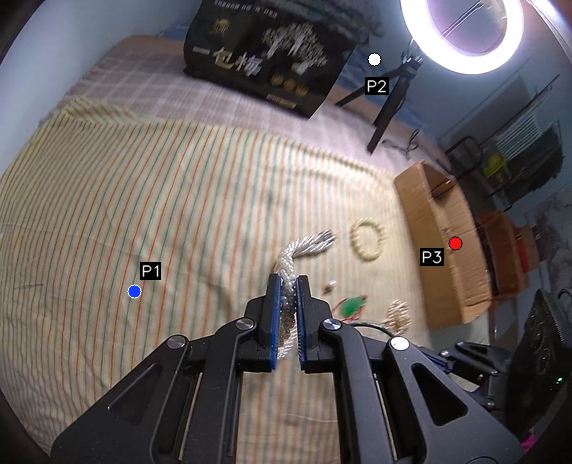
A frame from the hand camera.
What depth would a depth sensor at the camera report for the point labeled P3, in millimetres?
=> Roughly 353 millimetres
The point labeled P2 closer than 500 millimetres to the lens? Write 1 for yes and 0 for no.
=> 0
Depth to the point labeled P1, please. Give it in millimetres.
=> Roughly 141 millimetres
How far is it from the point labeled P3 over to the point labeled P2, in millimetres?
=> Roughly 1308 millimetres
